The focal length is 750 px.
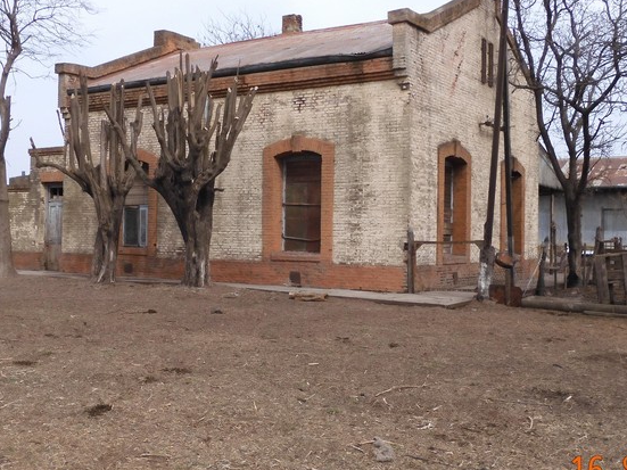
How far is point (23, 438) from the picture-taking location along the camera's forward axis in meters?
5.10

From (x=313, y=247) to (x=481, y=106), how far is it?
552 cm

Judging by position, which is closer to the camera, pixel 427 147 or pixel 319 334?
pixel 319 334

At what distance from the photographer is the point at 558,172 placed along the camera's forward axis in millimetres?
18520

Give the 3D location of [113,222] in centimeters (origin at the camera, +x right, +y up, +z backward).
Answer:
(-437, 28, -1645)

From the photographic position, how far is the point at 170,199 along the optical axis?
15.3 meters

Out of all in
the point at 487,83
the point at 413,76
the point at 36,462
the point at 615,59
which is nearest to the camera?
the point at 36,462

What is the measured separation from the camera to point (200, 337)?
373 inches

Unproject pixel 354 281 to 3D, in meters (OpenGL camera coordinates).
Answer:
(0.83, -0.95, -15.36)

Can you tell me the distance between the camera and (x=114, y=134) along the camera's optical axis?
16280 mm

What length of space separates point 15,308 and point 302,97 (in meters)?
7.38

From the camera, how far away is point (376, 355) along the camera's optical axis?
334 inches

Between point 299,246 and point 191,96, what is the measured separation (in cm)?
398

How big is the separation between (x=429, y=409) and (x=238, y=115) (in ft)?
34.5

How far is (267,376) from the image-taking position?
23.7 ft

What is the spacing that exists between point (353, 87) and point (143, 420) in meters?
11.1

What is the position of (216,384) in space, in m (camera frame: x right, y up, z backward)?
(-0.87, -1.34, -6.82)

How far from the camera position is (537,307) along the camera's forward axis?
13247mm

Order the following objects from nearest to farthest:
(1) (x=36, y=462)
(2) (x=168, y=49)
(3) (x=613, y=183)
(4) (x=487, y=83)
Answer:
1. (1) (x=36, y=462)
2. (4) (x=487, y=83)
3. (2) (x=168, y=49)
4. (3) (x=613, y=183)

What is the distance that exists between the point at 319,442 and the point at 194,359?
310 centimetres

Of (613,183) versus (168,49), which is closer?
(168,49)

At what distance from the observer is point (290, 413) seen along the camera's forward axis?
231 inches

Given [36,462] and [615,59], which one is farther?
[615,59]
